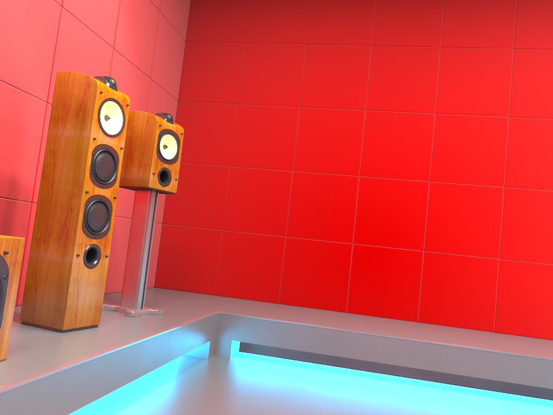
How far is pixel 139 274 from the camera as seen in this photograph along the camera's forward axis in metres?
2.46

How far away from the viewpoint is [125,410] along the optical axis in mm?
1787

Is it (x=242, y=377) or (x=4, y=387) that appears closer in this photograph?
(x=4, y=387)

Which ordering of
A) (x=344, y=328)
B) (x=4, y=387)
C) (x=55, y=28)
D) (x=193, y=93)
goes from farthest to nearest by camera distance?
1. (x=193, y=93)
2. (x=344, y=328)
3. (x=55, y=28)
4. (x=4, y=387)

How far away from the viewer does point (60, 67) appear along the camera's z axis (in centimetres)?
245

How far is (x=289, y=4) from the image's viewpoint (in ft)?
12.4

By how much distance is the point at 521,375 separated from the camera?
2473 millimetres

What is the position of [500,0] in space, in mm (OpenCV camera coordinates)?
(1622, -1500, 3469)

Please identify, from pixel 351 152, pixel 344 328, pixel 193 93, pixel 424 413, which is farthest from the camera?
pixel 193 93

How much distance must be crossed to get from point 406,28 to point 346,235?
1615 mm

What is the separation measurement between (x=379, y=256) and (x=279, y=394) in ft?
5.07

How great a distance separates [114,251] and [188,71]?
1620 mm

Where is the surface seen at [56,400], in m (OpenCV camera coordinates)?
(-0.63, 0.55, 1.37)

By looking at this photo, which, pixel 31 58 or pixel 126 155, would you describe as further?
pixel 126 155

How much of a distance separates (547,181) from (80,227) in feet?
9.82

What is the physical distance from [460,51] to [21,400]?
3.43 m

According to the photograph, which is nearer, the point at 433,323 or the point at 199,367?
the point at 199,367

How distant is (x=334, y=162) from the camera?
358 centimetres

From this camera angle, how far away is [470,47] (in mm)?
3480

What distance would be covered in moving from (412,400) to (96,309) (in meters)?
1.54

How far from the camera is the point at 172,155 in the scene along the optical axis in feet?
8.33

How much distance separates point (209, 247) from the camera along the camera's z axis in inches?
146

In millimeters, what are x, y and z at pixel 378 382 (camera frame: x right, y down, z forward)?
(554, 945, 2592)
